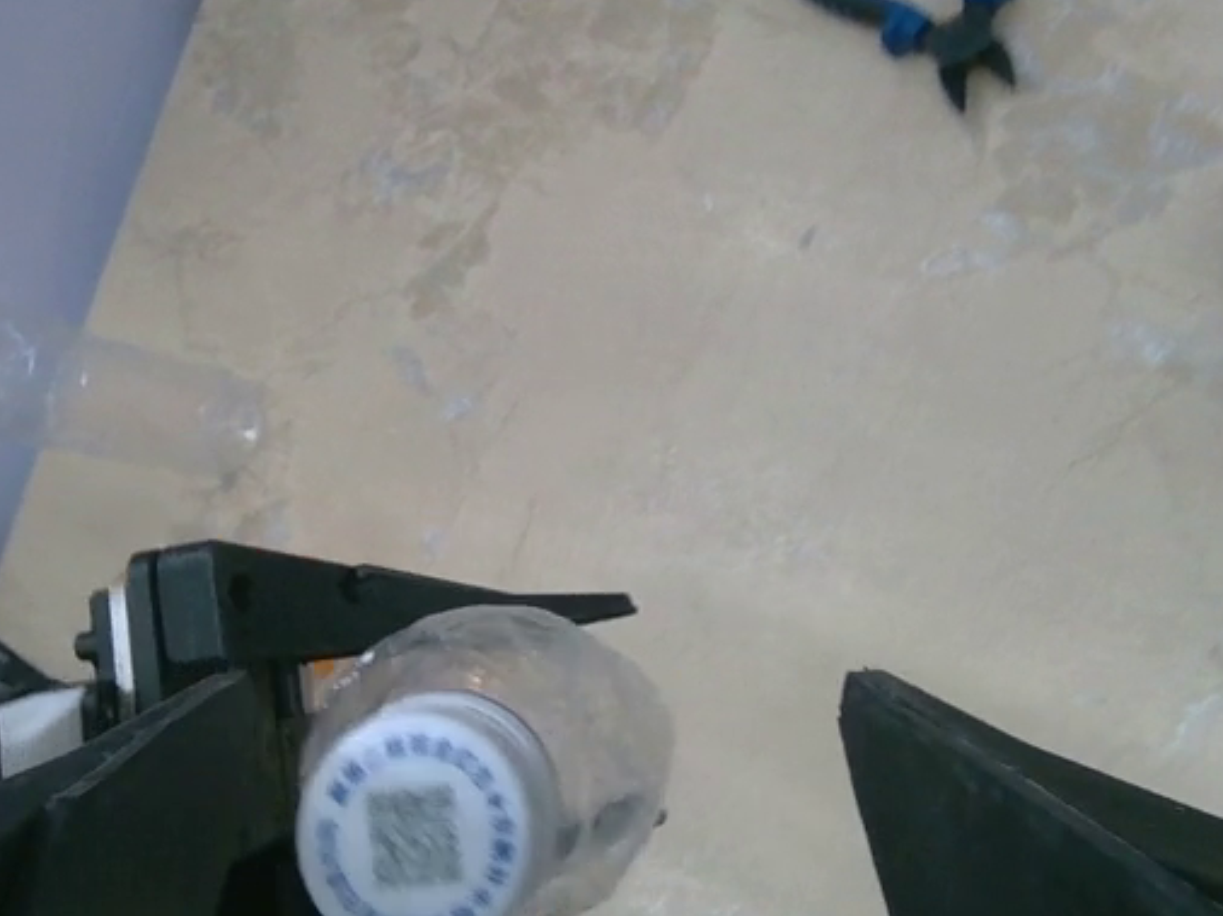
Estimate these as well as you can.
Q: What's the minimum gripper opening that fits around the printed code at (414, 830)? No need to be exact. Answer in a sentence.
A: It measures about 1 centimeter.
